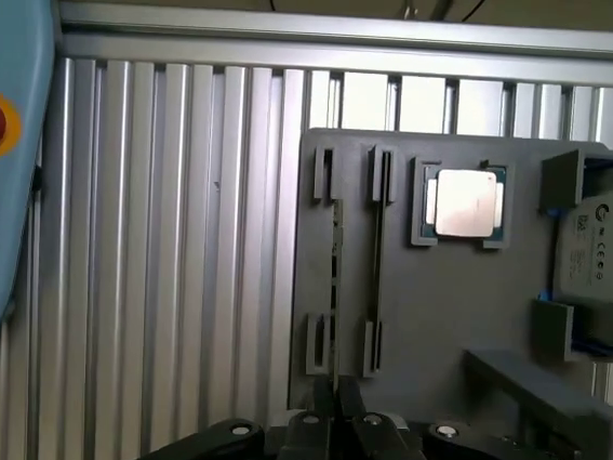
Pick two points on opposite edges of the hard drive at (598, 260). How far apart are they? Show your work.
True size: about 6.1 cm
Opposite edges: (598, 195), (598, 301)
Size in pixels = 301 - 195 = 106 px
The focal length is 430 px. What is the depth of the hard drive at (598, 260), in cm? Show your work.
Distance from the camera = focal length * true size / size in pixels = 430 * 6.1 / 106 = 24.7 cm
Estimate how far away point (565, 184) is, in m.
0.256
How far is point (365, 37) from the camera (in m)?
0.286
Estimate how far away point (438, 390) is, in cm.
28.9
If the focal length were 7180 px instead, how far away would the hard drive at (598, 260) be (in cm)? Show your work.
Distance from the camera = focal length * true size / size in pixels = 7180 * 6.1 / 106 = 413.2 cm
